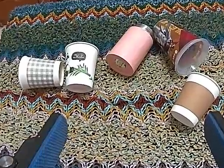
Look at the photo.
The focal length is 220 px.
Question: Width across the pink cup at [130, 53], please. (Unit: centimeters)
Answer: 6.4

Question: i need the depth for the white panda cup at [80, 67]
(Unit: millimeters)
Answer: 411

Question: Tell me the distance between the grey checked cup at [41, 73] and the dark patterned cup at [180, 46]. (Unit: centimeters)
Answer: 27.9

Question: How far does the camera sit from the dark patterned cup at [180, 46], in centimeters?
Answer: 42.2

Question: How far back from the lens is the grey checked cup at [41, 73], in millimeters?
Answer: 406

